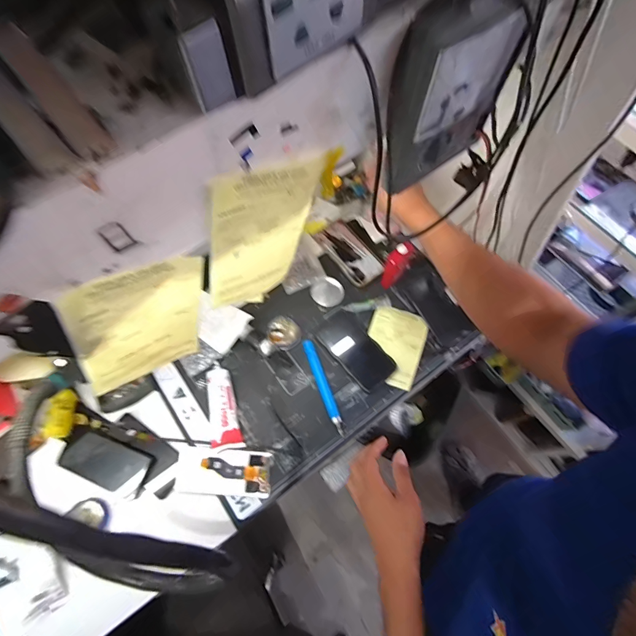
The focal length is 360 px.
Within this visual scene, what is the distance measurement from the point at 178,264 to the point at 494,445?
1361 millimetres

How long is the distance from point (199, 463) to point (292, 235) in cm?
45.0

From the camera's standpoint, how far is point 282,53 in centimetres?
19.5

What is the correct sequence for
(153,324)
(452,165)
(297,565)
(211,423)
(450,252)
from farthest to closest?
(297,565) > (211,423) > (452,165) > (450,252) > (153,324)

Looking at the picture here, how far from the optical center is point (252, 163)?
0.831 ft

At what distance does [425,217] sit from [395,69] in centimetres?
25.4

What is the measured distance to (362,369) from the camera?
26.82 inches

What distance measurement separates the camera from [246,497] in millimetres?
596

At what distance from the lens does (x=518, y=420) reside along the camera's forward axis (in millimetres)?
1249

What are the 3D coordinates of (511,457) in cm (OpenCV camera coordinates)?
(68.8, 49.5, 128.3)

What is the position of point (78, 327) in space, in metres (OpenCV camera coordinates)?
(-0.174, 0.007, 0.262)

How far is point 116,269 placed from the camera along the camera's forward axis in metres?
0.252

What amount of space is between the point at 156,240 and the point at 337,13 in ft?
0.583

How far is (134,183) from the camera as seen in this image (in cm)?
20.8

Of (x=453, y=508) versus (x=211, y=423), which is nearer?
(x=211, y=423)

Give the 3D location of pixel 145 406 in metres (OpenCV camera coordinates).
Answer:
(-0.314, 0.161, 0.655)

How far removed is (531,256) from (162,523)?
697mm

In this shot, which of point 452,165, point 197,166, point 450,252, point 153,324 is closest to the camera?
point 197,166

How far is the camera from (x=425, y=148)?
32.4cm

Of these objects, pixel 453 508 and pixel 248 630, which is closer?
pixel 248 630

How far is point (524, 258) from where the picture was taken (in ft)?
1.687

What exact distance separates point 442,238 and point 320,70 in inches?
12.40

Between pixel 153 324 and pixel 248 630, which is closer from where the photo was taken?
pixel 153 324
